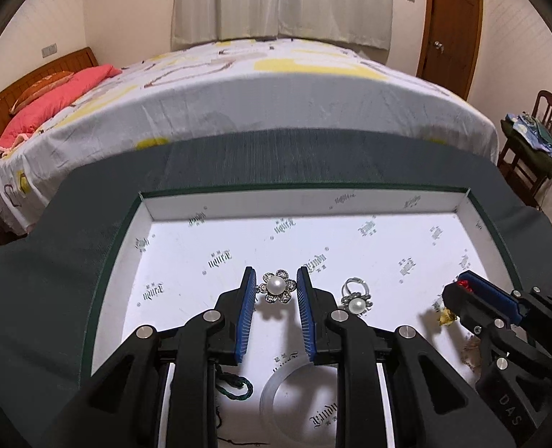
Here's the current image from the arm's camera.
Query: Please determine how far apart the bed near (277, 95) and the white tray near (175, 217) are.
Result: ~10.0 in.
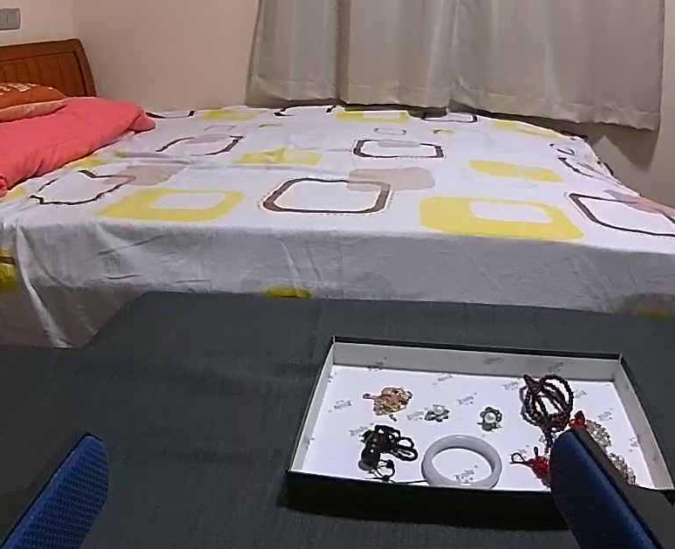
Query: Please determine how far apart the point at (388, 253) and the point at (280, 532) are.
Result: ~18.7 in.
